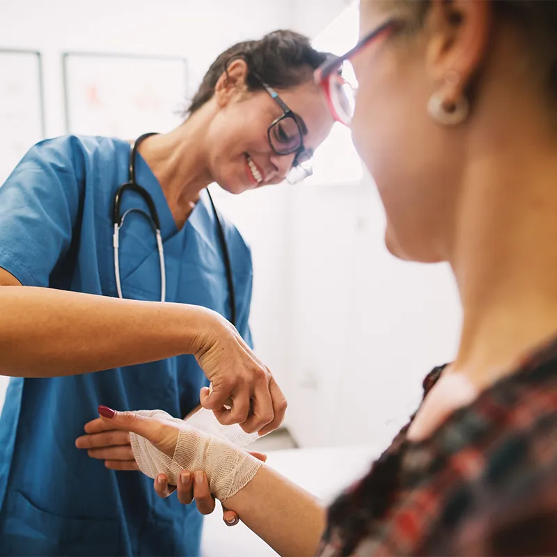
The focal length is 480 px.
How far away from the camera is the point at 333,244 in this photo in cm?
221

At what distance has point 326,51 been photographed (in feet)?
3.64

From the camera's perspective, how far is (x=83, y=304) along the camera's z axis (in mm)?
632

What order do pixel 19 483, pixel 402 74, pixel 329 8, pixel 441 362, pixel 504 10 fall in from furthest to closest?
1. pixel 329 8
2. pixel 441 362
3. pixel 19 483
4. pixel 402 74
5. pixel 504 10

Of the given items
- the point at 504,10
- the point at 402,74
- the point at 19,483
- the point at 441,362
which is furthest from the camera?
the point at 441,362

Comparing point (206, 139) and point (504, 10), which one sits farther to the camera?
point (206, 139)

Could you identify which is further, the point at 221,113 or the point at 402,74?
the point at 221,113

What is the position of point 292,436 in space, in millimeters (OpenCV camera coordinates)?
(84, 982, 2959)

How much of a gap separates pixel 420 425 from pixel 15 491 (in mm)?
804

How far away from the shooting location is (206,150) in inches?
41.2

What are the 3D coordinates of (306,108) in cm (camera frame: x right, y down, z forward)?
(6, -36, 102)

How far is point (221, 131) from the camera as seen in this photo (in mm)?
1017

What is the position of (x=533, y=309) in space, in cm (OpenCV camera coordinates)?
(18, 2, 33)

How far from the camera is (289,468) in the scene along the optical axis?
1330 mm

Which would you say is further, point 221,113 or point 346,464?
point 346,464

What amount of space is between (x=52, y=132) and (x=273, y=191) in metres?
1.20

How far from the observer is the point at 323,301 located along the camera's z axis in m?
2.35

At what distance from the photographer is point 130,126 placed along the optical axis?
2.50m

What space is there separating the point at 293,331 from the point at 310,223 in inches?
27.9

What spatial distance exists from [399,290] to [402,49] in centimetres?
127

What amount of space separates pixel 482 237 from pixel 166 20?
262cm

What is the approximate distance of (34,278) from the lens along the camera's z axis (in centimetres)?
73

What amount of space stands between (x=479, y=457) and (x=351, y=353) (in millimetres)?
1791
